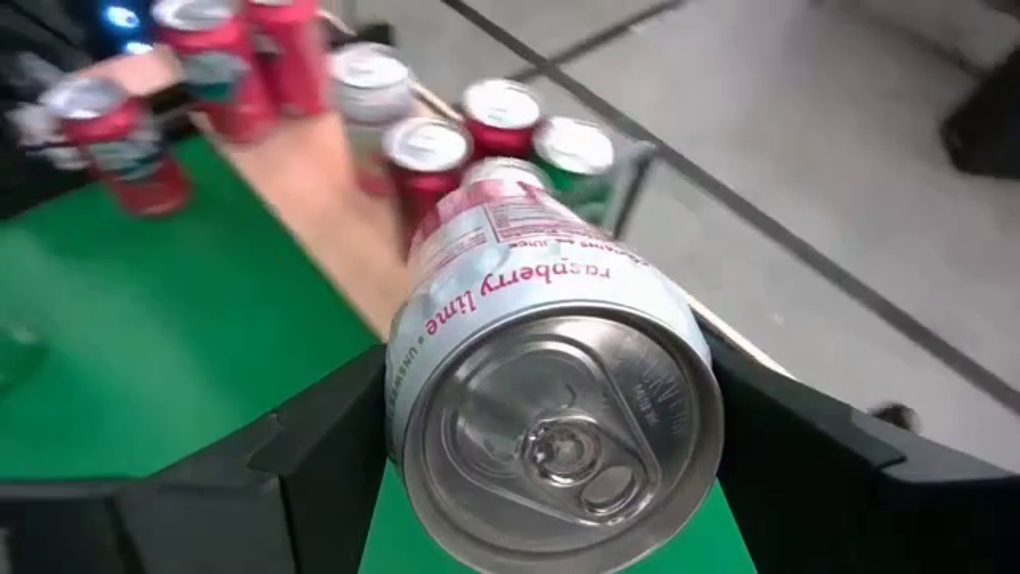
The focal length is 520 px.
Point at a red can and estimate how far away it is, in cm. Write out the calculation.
Pixel: (203, 32)
Opposite edges: (185, 77), (252, 54)
Apparent size = √((252 − 185)² + (77 − 54)²) = 71 px
Actual size ≈ 5.7 cm
Depth = focal length × actual size ÷ apparent size = 520 × 5.7 ÷ 71 = 41.7 cm
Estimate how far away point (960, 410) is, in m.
1.344
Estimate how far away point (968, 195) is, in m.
1.768
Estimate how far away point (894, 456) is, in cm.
6.2
